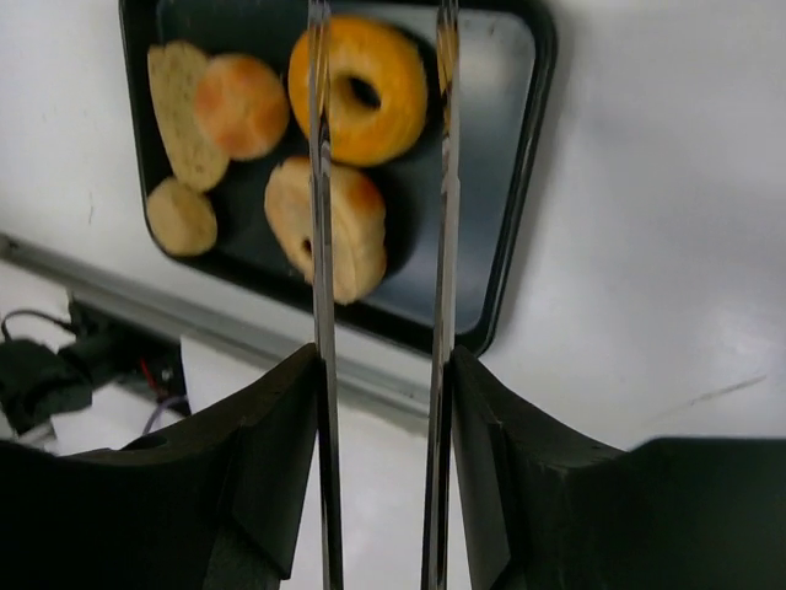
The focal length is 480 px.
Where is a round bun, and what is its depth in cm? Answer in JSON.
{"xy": [241, 107], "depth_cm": 32.3}
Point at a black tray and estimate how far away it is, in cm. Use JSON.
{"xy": [509, 37], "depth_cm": 27.0}
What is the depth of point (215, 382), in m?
0.511
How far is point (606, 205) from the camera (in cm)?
27.8
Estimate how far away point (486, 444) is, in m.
0.083
